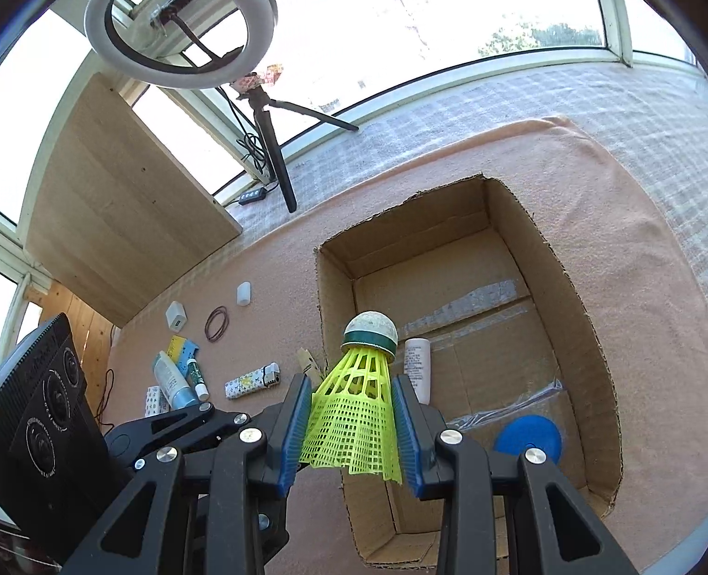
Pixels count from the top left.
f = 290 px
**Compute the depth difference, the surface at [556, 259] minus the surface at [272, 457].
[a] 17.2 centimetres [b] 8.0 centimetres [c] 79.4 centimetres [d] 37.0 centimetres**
[b] 8.0 centimetres

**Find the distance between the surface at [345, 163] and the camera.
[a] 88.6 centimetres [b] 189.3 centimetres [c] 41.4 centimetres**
[c] 41.4 centimetres

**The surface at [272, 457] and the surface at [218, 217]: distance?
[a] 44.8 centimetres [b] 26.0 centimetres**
[a] 44.8 centimetres

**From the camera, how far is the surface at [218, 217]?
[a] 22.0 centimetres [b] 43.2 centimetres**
[b] 43.2 centimetres

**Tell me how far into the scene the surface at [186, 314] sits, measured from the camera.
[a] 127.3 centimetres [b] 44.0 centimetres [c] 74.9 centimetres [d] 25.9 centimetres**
[b] 44.0 centimetres

